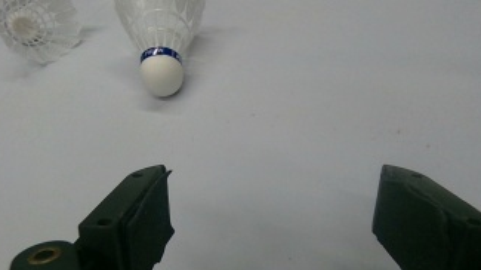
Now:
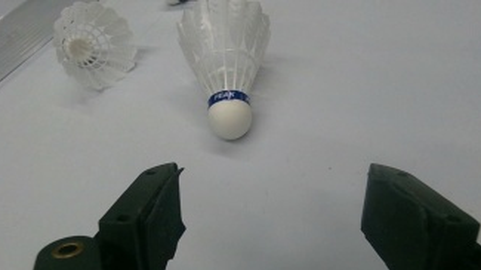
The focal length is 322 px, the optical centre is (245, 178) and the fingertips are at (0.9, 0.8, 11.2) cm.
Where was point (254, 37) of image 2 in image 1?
[185, 1]
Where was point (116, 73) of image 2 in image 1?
[60, 49]
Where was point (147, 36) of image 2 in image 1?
[96, 16]
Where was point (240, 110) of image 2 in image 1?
[170, 66]
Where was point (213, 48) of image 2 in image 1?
[144, 8]
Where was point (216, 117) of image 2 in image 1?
[147, 72]
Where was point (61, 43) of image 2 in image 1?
[2, 19]
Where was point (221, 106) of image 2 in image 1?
[151, 61]
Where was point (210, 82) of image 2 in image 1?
[142, 40]
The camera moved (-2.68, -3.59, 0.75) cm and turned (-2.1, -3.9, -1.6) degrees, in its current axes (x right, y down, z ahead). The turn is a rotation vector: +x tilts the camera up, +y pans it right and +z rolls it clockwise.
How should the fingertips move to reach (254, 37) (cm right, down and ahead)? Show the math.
Match in image 1: (185, 1)
Lens distortion: small
Corrected for the turn = (185, 1) rotated by (2.1, 3.9, 1.6) degrees = (212, -14)
Shift in y = -14 − 37 = -51 px
Pixels from centre = -14 − 178 = -192 px
Depth = (focal length × move down − pixels from centre × move ahead) / shift = (322 × (-3.59) − (-192) × 0.75) / (-51) = (-1155.98 − (-144)) / (-51) = -1011.98 / (-51) = 19.8 cm
Right of the camera = (x − centre x) × depth / focal length = (254 − 245) × 19.8 / 322 = 0.6 cm
Down from the camera = (y − centre y) × depth / focal length = (37 − 178) × 19.8 / 322 = -8.7 cm
From the fingertips = (right, down, depth) − fingertips = (0.6, -8.7, 19.8) − (0.9, 0.8, 11.2) = (-0.3, -9.5, 8.6) cm
Would the fingertips close on that exact spot? no
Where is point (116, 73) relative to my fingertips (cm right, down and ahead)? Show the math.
Match in image 1: (60, 49)
Lens distortion: small
Corrected for the turn = (60, 49) rotated by (2.1, 3.9, 1.6) degrees = (89, 35)
Shift in y = 35 − 73 = -38 px
Pixels from centre = 35 − 178 = -143 px
Depth = (focal length × move down − pixels from centre × move ahead) / shift = (322 × (-3.59) − (-143) × 0.75) / (-38) = (-1155.98 − (-107.25)) / (-38) = -1048.73 / (-38) = 27.6 cm
Right of the camera ≈ -11.2 cm
Down from the camera ≈ -9.1 cm
From the fingertips = (right, down, depth) − fingertips = (-11.2, -9.1, 27.6) − (0.9, 0.8, 11.2) = (-12.1, -9.9, 16.4) cm
Would the fingertips close on that exact spot? no
